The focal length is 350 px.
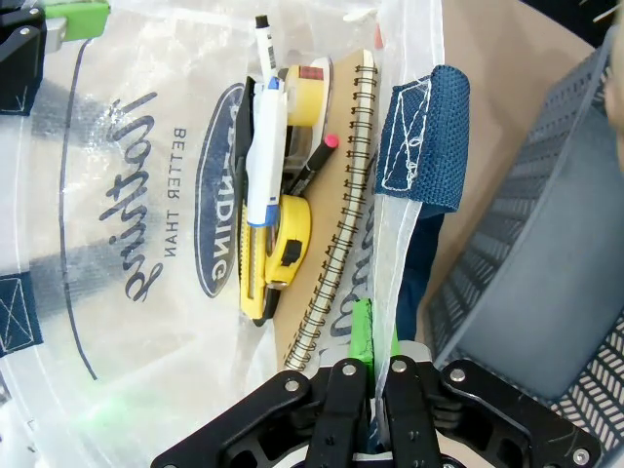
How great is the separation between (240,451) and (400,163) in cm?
10.4

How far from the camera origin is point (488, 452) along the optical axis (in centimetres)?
7.8

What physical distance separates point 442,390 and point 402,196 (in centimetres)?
6.4

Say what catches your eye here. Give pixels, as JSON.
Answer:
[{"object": "notebook", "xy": [341, 263]}]

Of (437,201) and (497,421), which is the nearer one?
(497,421)

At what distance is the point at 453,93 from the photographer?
0.099 meters

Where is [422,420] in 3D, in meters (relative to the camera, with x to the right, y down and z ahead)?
(0.027, 0.043, 0.074)

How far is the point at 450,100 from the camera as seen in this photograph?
0.099m

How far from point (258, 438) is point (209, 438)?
1.4 cm

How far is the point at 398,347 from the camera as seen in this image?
0.369 ft

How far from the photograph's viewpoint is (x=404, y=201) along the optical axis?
0.115m

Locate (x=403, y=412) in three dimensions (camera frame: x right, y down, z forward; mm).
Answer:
(23, 43, 78)

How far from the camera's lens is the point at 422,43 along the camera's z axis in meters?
0.107

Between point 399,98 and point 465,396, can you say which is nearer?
point 465,396

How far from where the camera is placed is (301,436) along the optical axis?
9.6 cm

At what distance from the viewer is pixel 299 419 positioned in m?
0.092

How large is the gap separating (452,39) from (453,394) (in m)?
0.336
